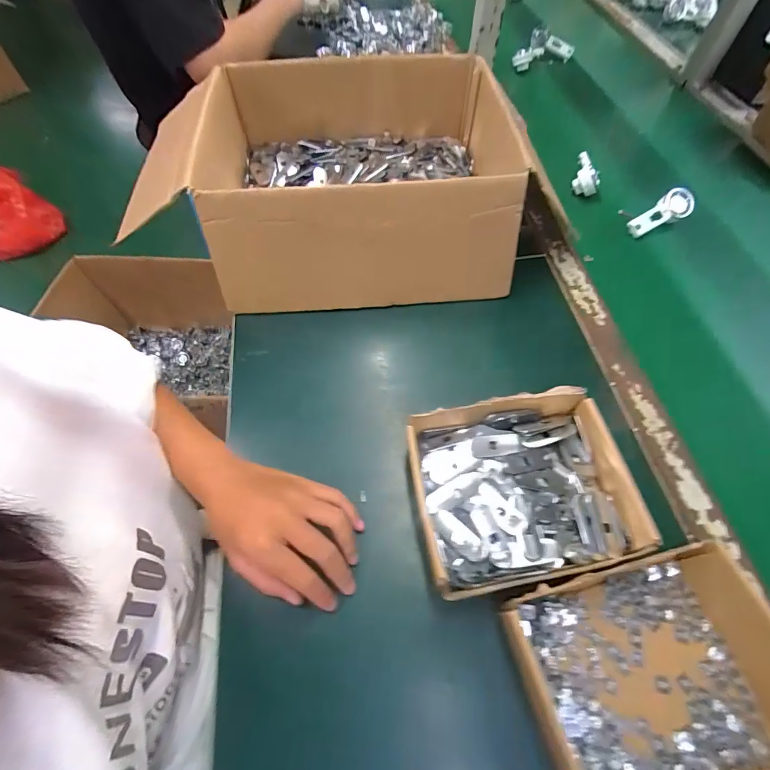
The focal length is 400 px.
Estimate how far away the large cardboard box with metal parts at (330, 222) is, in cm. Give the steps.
Edges: (129, 199), (528, 178)
Physical span ≈ 49.8 cm
Apparent span = sqrt((528 - 129)^2 + (199 - 178)^2) = 400 px
Depth = focal length * physical span / apparent span = 400 * 49.8 / 400 = 49.8 cm
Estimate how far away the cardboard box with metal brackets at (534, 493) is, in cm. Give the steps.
Edges: (417, 515), (630, 471)
Physical span ≈ 18.5 cm
Apparent span = sqrt((630 - 417)^2 + (515 - 471)^2) = 217 px
Depth = focal length * physical span / apparent span = 400 * 18.5 / 217 = 34.1 cm
